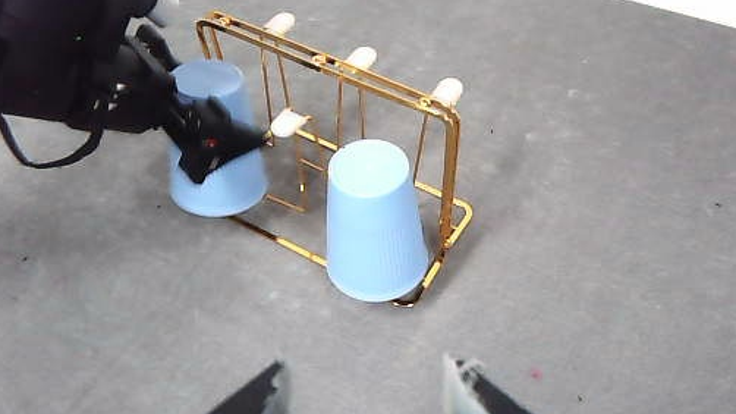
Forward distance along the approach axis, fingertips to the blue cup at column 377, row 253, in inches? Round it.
~13 in

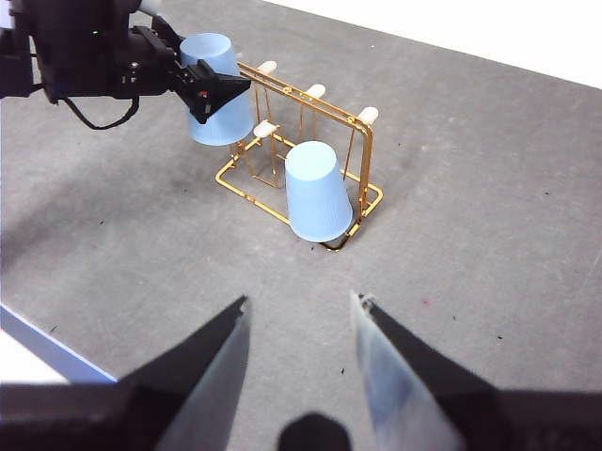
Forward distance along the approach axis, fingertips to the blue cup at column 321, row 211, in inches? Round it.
~13 in

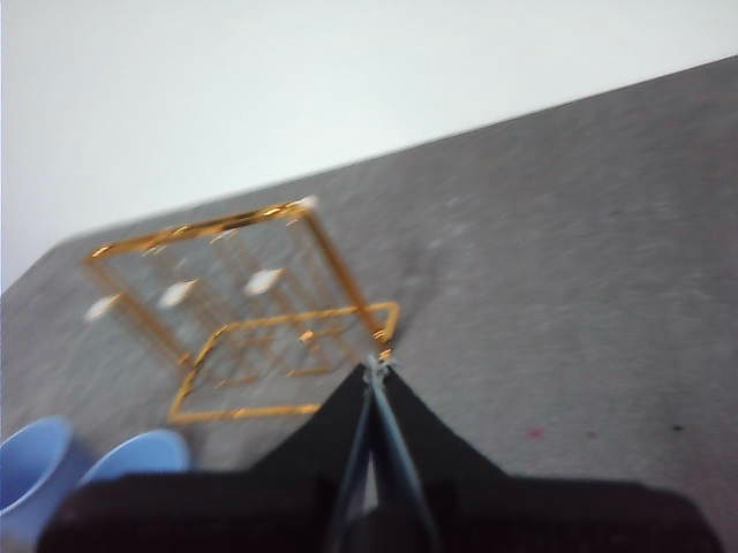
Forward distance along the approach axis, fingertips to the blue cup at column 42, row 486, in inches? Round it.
~6 in

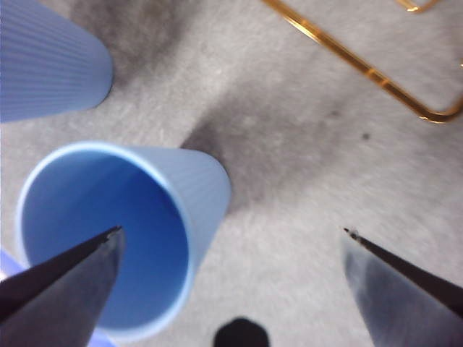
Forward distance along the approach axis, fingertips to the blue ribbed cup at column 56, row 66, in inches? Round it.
~3 in

